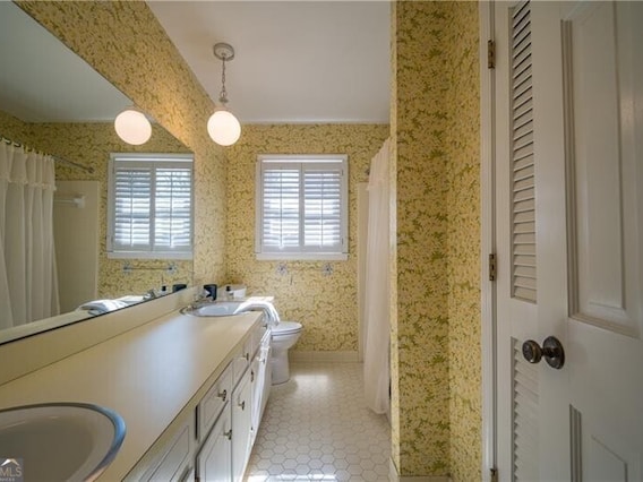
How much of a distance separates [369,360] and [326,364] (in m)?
0.97

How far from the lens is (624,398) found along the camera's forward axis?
1.81 feet

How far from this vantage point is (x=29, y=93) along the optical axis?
3.10 ft

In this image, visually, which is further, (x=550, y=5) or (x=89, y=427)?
(x=550, y=5)

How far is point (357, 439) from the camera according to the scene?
1796 mm

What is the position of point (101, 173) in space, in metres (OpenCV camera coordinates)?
(-1.05, -0.32, 1.29)

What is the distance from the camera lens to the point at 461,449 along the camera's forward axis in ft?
4.16

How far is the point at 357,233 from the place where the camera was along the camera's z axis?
120 inches

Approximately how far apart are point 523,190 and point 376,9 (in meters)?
1.45

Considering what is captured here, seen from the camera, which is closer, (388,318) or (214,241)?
(388,318)

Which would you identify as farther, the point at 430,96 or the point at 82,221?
the point at 430,96

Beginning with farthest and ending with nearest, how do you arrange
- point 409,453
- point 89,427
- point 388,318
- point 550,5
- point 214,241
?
point 214,241
point 388,318
point 409,453
point 550,5
point 89,427

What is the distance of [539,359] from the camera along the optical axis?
75 cm

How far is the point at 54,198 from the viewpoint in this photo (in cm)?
102

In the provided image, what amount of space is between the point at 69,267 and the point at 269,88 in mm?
2026

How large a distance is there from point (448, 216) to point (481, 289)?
0.42 m

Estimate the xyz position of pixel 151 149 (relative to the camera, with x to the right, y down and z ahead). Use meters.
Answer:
(-1.03, -0.55, 1.65)

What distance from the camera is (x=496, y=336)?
1011 mm

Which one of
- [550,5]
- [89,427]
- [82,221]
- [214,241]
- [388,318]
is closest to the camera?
[89,427]

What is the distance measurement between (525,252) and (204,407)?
1.12m

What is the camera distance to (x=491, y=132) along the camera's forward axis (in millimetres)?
1024

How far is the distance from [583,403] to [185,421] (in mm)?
974

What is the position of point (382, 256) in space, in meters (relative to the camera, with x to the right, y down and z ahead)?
(0.46, 0.12, 2.15)
